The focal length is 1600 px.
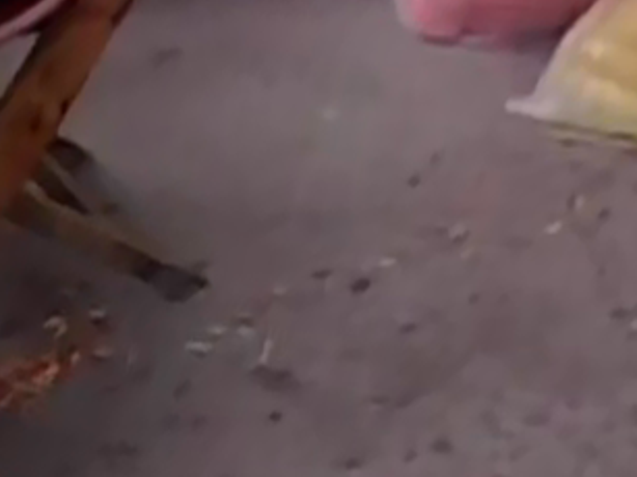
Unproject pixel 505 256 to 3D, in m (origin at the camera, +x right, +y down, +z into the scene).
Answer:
(0.166, 0.016, 1.427)

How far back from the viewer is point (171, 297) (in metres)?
1.376

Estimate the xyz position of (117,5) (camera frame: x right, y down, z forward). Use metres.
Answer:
(-0.143, -0.166, 1.137)

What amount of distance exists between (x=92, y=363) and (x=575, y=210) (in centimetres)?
46.8

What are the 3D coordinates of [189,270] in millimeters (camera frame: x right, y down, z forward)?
(-111, 28, 1384)

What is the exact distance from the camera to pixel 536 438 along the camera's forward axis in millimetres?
1298

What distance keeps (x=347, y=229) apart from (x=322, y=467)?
0.287 meters

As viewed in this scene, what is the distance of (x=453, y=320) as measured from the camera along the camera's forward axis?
138.1 cm

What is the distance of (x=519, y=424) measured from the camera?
1.308m

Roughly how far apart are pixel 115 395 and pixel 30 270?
0.128 m

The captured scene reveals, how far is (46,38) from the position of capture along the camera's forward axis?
112.7 centimetres

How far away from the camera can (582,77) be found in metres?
1.546

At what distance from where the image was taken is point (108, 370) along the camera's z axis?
52.07 inches

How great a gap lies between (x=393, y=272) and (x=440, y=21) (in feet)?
1.033

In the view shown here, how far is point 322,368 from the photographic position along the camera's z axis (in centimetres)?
131.9

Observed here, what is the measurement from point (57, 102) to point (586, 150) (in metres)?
0.552

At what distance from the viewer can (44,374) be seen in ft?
4.410
